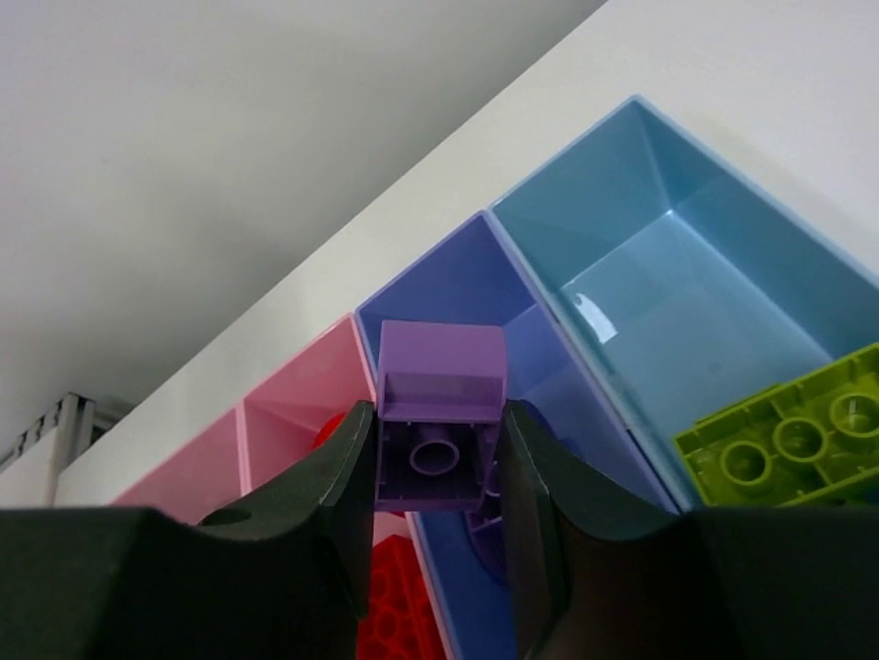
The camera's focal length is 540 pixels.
1. To touch the yellow-green lego at <791, 435> and then the purple lego at <438, 420>, should the gripper travel to the left or right? Return JSON.
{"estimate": "left"}
2. Which should a helper touch first if told to work through the objects from right to left in this photo, the purple lego at <438, 420> or the yellow-green lego at <791, 435>? Return JSON.
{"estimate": "the yellow-green lego"}
3. Is a rightward sweep from the image centre the one that risks meeting the light blue tray at <687, 246>? Return JSON.
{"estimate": "yes"}
